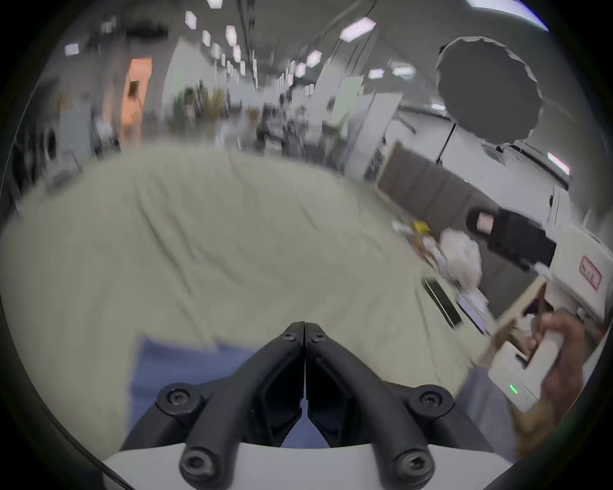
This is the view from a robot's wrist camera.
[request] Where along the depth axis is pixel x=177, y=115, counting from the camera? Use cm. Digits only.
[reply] 344.2
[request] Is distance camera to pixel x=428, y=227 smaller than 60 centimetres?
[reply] nope
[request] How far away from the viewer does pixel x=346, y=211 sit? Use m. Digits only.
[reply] 0.613
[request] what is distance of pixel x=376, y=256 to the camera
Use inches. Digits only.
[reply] 17.6
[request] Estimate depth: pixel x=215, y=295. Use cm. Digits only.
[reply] 22.1
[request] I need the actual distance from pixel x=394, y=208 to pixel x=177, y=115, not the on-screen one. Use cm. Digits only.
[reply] 613.4
